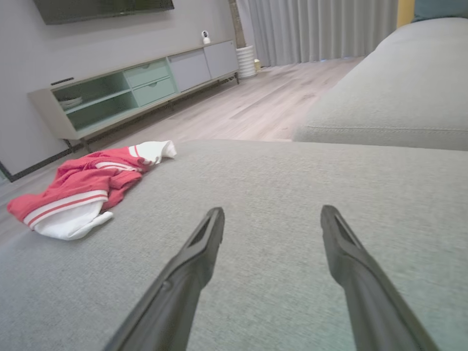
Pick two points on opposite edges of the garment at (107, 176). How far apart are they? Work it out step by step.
True size ≈ 22.7 cm
Endpoints: (32, 230), (157, 141)
Size in pixels = √((157 − 32)² + (230 − 141)²) = 153 px
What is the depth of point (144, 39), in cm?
226.2
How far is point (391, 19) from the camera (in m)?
2.756
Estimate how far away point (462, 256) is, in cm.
15.5
